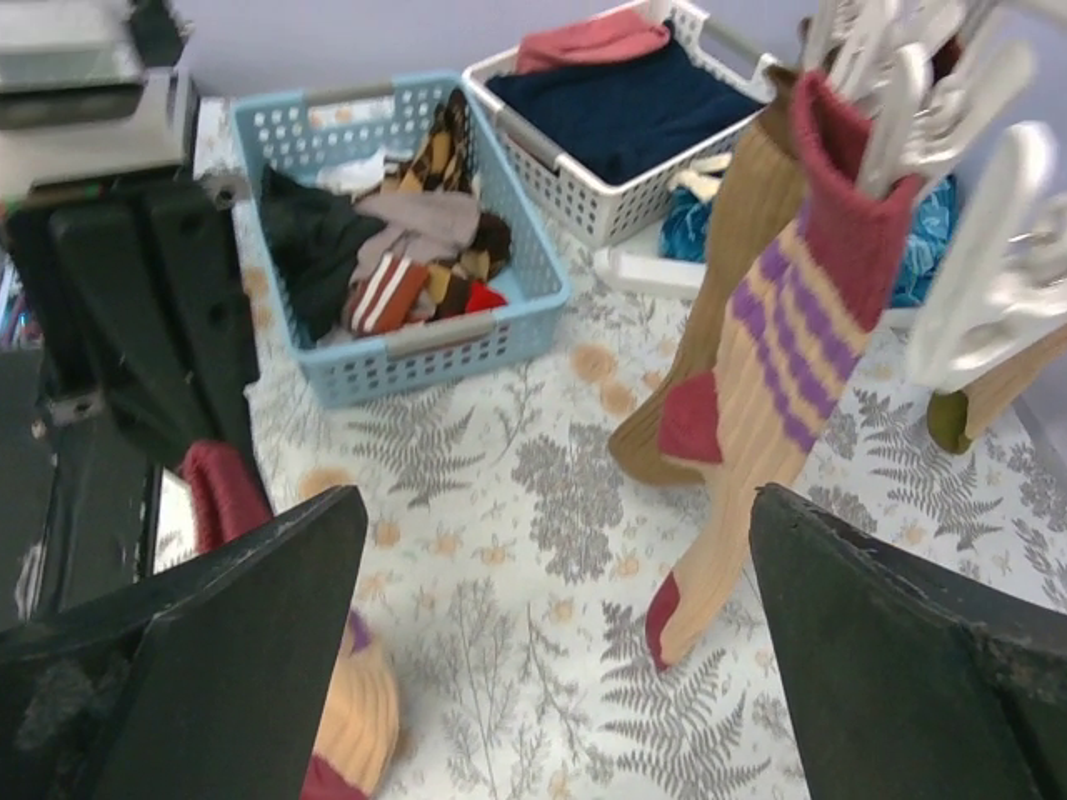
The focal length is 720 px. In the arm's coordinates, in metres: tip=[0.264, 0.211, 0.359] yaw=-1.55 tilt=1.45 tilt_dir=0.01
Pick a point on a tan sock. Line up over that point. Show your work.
Tan sock: pixel (761, 190)
Going straight down, the gripper lands at: (498, 747)
Gap right in the picture ≈ 0.086 m
Gap up in the picture ≈ 0.165 m
Picture right, in the arm's axes = (cos(yaw), sin(yaw)) = (cos(-1.55), sin(-1.55)) = (0.021, -1.000)
Picture up, in the arm's axes = (-sin(yaw), cos(yaw)) = (1.000, 0.021)
Move = gap right × picture right + gap up × picture up = 0.086 × (0.021, -1.000) + 0.165 × (1.000, 0.021) = (0.167, -0.083) m
Goal = tip + move = (0.264, 0.211) + (0.167, -0.083) = (0.431, 0.128) m
Distance to move = √(0.167² + (-0.083)²) = 0.186 m
Lined up before moving (within 0.02 m)? 0.186 ≥ 0.02, so no
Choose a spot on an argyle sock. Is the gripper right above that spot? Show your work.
Argyle sock: pixel (809, 299)
Going straight down, the gripper lands at: (498, 747)
Gap right in the picture ≈ 0.085 m
Gap up in the picture ≈ 0.090 m
Picture right, in the arm's axes = (cos(yaw), sin(yaw)) = (cos(-1.55), sin(-1.55)) = (0.021, -1.000)
Picture up, in the arm's axes = (-sin(yaw), cos(yaw)) = (1.000, 0.021)
Move = gap right × picture right + gap up × picture up = 0.085 × (0.021, -1.000) + 0.090 × (1.000, 0.021) = (0.092, -0.083) m
Goal = tip + move = (0.264, 0.211) + (0.092, -0.083) = (0.356, 0.128) m
Distance to move = √(0.092² + (-0.083)²) = 0.124 m
Lined up (within 0.02 m)? 0.124 ≥ 0.02, so no
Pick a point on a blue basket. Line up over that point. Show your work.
Blue basket: pixel (357, 370)
Going straight down, the gripper lands at: (498, 747)
Gap right in the picture ≈ -0.115 m
Gap up in the picture ≈ 0.240 m
Picture right, in the arm's axes = (cos(yaw), sin(yaw)) = (cos(-1.55), sin(-1.55)) = (0.021, -1.000)
Picture up, in the arm's axes = (-sin(yaw), cos(yaw)) = (1.000, 0.021)
Move = gap right × picture right + gap up × picture up = -0.115 × (0.021, -1.000) + 0.240 × (1.000, 0.021) = (0.238, 0.120) m
Goal = tip + move = (0.264, 0.211) + (0.238, 0.120) = (0.502, 0.331) m
Distance to move = √(0.238² + 0.120²) = 0.267 m
Lined up before moving (within 0.02 m)? 0.267 ≥ 0.02, so no
